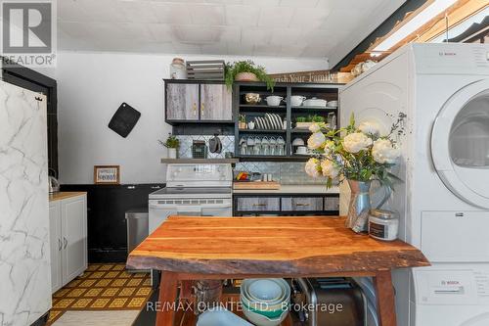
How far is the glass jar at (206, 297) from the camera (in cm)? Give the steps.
Endpoints: (199, 280), (199, 313)
Physical size: about 15.7 cm
Size in the image = 313 - 280 = 33 px
Focal length: about 250 px
Distance = focal length * physical size / size in the image = 250 * 15.7 / 33 = 118.9 cm
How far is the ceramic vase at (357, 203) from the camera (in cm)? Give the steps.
Endpoints: (359, 181), (358, 232)
Physical size: about 23.5 cm
Size in the image = sqrt((359 - 358)^2 + (232 - 181)^2) = 51 px
Distance = focal length * physical size / size in the image = 250 * 23.5 / 51 = 115.2 cm
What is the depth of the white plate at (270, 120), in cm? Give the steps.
Endpoints: (268, 113), (272, 129)
Physical size: about 21.5 cm
Size in the image = sqrt((272 - 268)^2 + (129 - 113)^2) = 16 px
Distance = focal length * physical size / size in the image = 250 * 21.5 / 16 = 335.9 cm
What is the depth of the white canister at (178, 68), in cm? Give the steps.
Endpoints: (177, 57), (177, 79)
Physical size: about 26.6 cm
Size in the image = 79 - 57 = 22 px
Distance = focal length * physical size / size in the image = 250 * 26.6 / 22 = 302.3 cm
